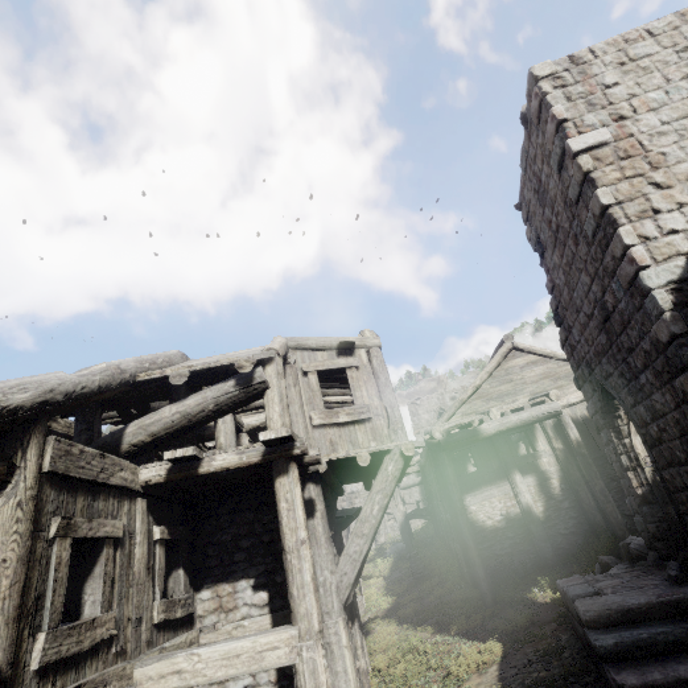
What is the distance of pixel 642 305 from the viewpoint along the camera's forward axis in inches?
266

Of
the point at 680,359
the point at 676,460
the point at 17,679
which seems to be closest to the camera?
the point at 17,679

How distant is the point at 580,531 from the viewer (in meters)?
14.9

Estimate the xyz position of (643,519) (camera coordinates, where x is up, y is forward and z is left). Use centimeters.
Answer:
(-406, 932, -691)

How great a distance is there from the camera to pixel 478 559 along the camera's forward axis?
13074 millimetres

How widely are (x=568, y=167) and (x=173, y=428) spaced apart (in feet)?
28.6

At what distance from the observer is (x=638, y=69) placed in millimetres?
7791

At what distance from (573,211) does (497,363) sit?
10.2 m

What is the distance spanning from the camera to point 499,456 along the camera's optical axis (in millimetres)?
16287

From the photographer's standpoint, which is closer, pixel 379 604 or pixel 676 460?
pixel 676 460

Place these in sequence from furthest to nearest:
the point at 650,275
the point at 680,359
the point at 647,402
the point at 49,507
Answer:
the point at 647,402 > the point at 650,275 > the point at 680,359 > the point at 49,507

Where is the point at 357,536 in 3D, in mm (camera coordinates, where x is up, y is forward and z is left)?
(-3921, 8465, -282)

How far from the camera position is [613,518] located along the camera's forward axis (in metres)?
13.0

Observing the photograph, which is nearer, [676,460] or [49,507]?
[49,507]

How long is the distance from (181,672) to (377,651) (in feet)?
31.8

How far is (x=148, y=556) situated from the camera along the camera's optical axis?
6750 mm

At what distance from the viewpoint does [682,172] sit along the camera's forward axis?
22.4ft

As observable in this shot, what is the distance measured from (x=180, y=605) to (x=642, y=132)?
1151 centimetres

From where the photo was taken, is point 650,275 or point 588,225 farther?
point 588,225

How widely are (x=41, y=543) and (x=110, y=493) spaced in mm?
1435

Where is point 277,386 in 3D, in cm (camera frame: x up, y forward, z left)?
(-77, 756, 116)

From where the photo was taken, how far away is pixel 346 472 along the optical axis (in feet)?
36.8

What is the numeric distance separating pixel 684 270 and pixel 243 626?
9613 millimetres
